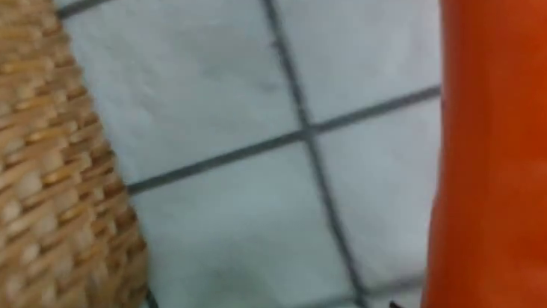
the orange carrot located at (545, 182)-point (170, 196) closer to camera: The orange carrot located at (545, 182).
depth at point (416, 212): 147 mm.
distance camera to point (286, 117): 148 mm.
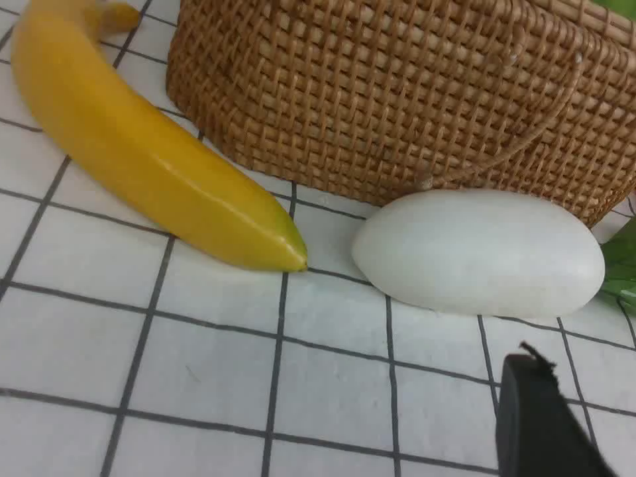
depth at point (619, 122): 258 mm.
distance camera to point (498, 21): 229 mm.
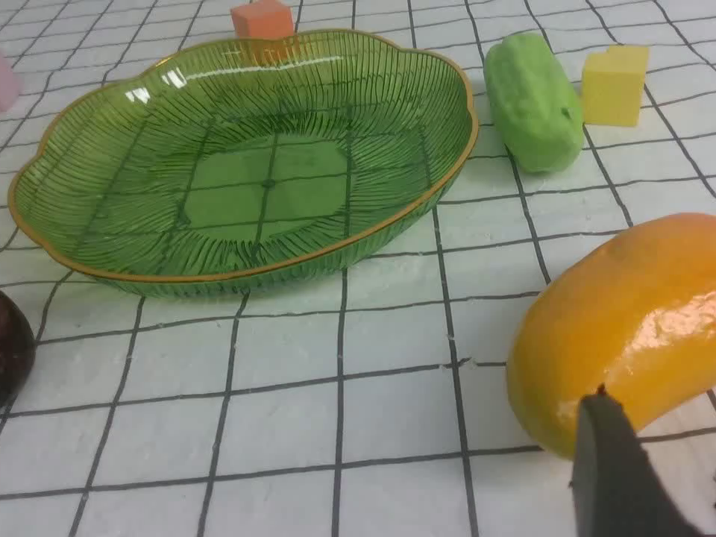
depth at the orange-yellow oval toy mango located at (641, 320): 216 mm.
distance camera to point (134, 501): 258 mm.
